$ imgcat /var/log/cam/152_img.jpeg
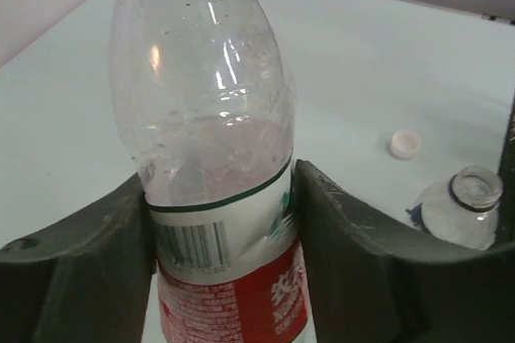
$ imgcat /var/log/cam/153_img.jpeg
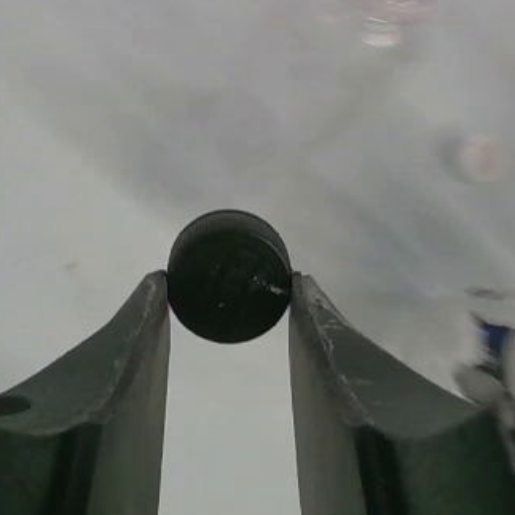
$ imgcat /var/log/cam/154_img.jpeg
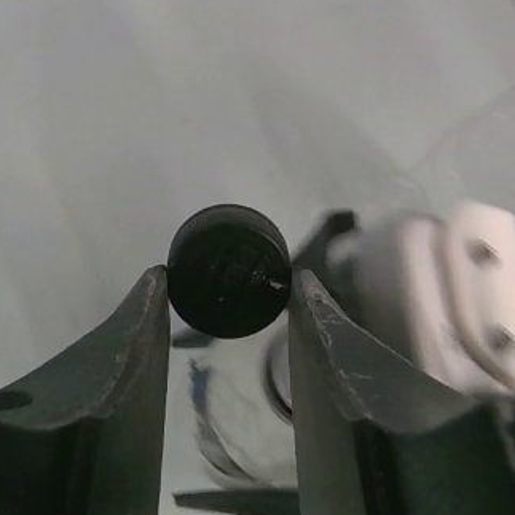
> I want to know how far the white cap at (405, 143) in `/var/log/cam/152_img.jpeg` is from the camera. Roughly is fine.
Somewhere near 46 cm.
